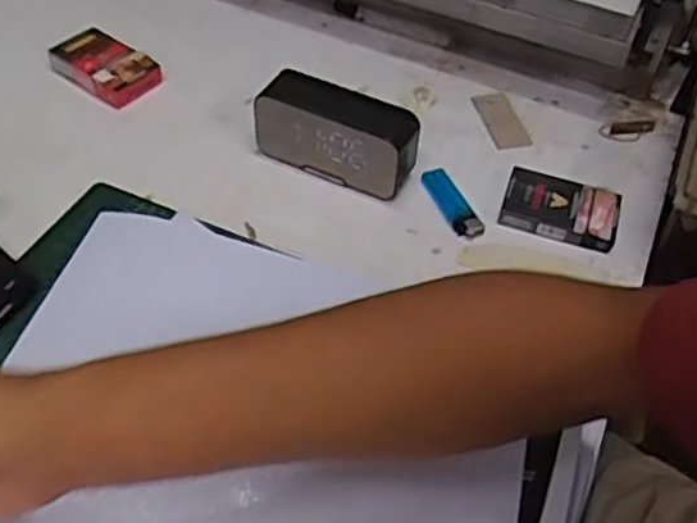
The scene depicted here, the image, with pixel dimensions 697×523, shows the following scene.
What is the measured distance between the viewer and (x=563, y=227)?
0.667 m

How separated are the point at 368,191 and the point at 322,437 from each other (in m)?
0.371

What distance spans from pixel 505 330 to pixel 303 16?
2.106ft

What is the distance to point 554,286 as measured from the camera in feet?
1.219

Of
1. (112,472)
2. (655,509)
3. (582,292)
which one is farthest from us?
(655,509)

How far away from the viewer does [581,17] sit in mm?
729

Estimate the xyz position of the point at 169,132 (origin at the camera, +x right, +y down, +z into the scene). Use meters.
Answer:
(-0.169, -0.122, 0.746)

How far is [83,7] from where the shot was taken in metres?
0.879

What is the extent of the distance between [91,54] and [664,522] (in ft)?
2.203

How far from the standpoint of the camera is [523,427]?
0.370 metres

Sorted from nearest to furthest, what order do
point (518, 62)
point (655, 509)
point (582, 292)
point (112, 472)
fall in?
1. point (112, 472)
2. point (582, 292)
3. point (655, 509)
4. point (518, 62)

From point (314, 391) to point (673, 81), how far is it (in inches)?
25.81

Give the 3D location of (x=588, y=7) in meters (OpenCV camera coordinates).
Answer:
(0.225, -0.239, 0.721)

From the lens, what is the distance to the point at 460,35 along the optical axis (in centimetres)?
84.1

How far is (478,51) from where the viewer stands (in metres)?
0.858

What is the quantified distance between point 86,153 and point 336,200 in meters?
0.224

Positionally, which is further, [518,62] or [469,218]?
[518,62]

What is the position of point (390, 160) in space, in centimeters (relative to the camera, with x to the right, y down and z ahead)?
(3.6, -8.5, 66.1)

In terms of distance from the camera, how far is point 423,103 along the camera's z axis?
2.642ft

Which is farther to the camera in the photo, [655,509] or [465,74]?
[465,74]

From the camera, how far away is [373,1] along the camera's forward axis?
85.9 cm

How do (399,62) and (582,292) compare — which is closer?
(582,292)

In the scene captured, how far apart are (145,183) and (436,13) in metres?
0.357
